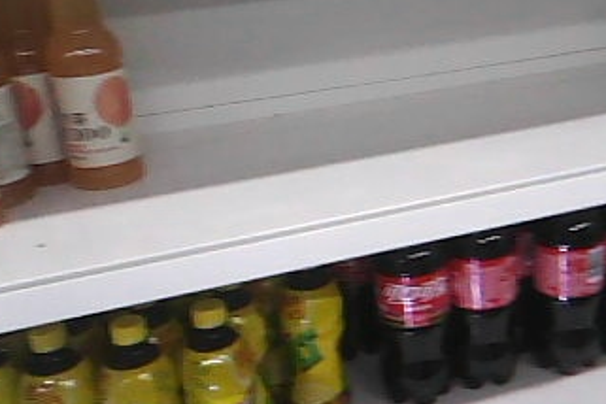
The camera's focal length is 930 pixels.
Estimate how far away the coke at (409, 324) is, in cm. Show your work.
True size ≈ 6.5 cm
Edges: (382, 324), (444, 324)
Size in pixels = 444 − 382 = 62 px
Depth = focal length × true size ÷ size in pixels = 930 × 6.5 ÷ 62 = 97.5 cm
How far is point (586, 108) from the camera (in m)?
0.990
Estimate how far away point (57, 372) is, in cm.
80.5
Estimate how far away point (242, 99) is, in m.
1.023
